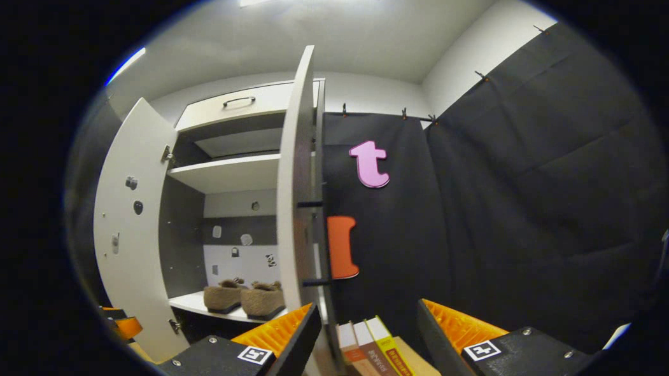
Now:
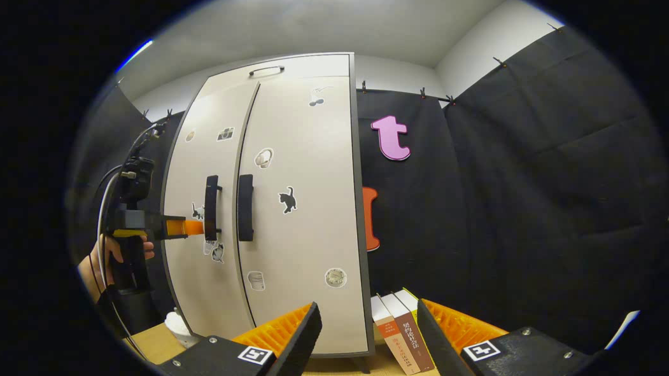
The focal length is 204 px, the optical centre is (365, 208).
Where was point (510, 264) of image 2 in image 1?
[494, 290]
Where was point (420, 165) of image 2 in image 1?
[399, 191]
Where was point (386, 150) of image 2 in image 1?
[364, 177]
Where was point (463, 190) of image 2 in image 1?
[444, 215]
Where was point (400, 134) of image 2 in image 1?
[379, 160]
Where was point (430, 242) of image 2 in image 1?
[410, 270]
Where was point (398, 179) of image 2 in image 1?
[376, 207]
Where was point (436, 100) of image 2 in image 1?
[418, 121]
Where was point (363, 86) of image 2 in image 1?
[343, 109]
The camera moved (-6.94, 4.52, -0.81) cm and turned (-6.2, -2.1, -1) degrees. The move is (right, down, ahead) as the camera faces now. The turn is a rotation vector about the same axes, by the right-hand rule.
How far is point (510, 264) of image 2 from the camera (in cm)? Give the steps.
Same point in image 1: (494, 290)
Lens distortion: too large to triangulate
Estimated depth ≈ 65.3 cm
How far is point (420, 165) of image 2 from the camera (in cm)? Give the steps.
Same point in image 1: (399, 191)
Lens distortion: too large to triangulate
Estimated depth ≈ 96.8 cm
